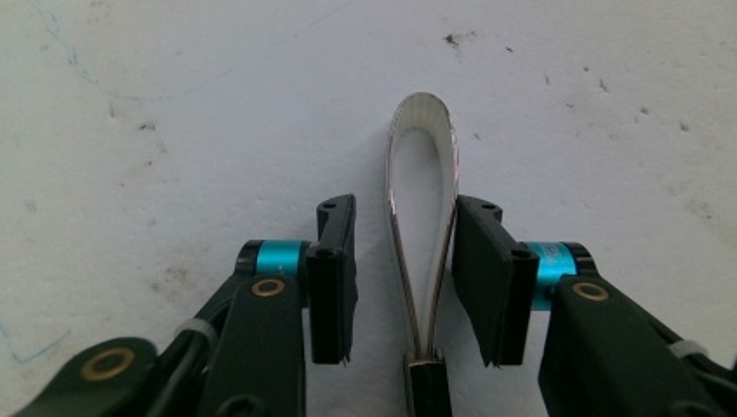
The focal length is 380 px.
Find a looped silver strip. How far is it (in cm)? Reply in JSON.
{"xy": [421, 113], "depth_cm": 12.0}
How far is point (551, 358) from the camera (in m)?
0.07
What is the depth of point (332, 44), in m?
0.14
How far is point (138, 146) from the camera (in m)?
0.12
